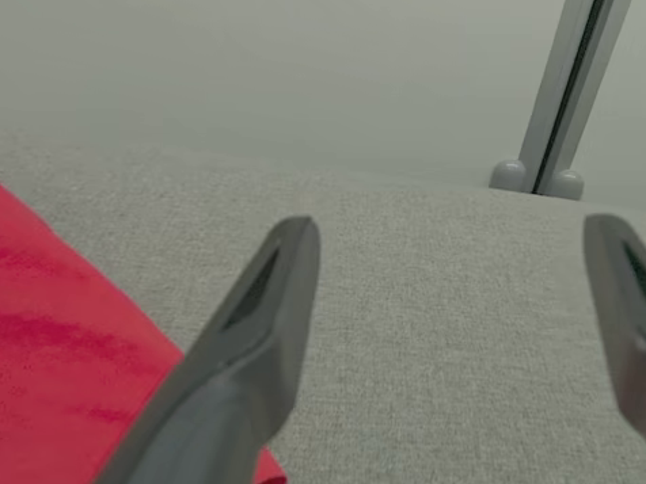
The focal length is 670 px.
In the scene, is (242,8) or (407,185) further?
(242,8)

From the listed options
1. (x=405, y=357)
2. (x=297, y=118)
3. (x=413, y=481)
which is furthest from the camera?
(x=297, y=118)

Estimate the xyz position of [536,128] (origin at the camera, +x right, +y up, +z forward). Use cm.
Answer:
(24.1, 13.0, 73.2)

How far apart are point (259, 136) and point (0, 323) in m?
0.551

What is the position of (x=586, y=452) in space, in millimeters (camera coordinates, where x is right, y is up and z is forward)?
(97, -79, 240)

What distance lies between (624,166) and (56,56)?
63.3 cm

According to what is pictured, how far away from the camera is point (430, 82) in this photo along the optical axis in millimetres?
710

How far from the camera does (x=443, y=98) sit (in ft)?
2.360

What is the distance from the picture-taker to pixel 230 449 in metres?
0.073

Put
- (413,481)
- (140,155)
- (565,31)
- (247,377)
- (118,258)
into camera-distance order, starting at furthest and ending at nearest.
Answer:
(565,31)
(140,155)
(118,258)
(413,481)
(247,377)

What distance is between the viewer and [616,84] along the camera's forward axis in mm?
686

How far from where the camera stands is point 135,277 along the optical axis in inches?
12.18

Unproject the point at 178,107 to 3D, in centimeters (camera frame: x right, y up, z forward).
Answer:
(-15.3, 14.6, 75.8)

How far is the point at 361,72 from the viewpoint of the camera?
71.2cm

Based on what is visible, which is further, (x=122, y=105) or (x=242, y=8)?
(x=122, y=105)

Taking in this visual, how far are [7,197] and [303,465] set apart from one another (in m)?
0.149

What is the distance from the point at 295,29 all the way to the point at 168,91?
0.507 ft

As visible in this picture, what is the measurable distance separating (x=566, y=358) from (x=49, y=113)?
0.661 metres

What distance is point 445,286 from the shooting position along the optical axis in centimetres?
32.2

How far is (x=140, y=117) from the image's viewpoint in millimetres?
771

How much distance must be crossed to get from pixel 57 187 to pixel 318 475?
0.221 metres

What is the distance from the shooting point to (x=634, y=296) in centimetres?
8.0
